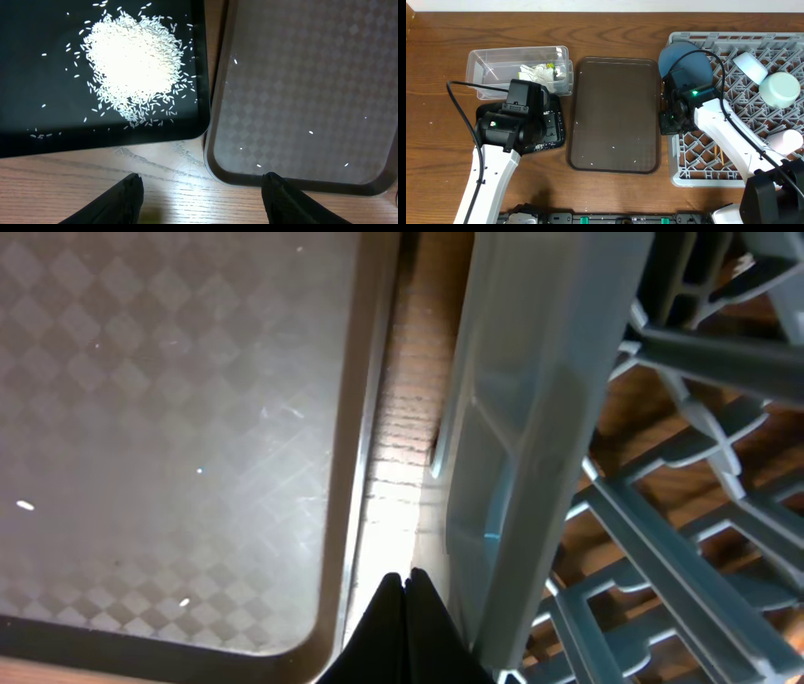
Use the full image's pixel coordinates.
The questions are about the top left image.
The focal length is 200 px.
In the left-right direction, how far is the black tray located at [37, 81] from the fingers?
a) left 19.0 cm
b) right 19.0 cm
a
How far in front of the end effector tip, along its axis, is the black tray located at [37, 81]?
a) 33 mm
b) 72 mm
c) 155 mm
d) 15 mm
c
